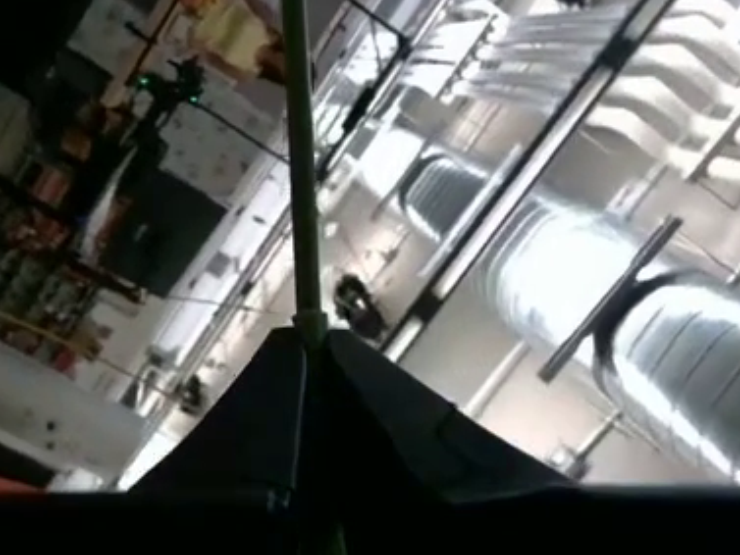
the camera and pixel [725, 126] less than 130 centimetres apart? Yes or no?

No

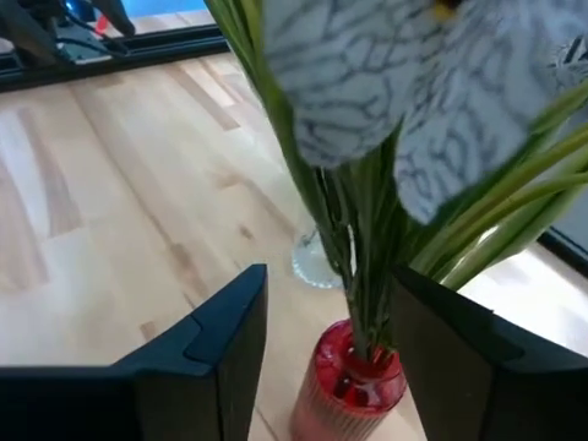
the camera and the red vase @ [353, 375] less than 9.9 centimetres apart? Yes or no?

No

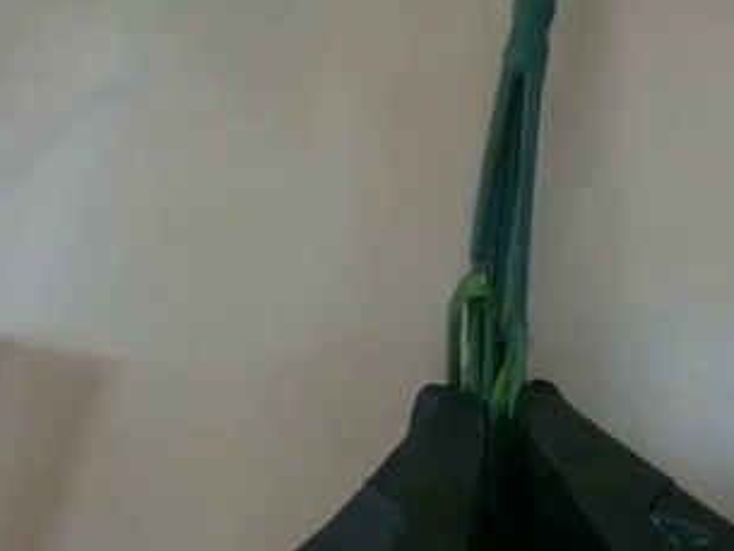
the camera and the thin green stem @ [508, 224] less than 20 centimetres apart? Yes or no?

Yes

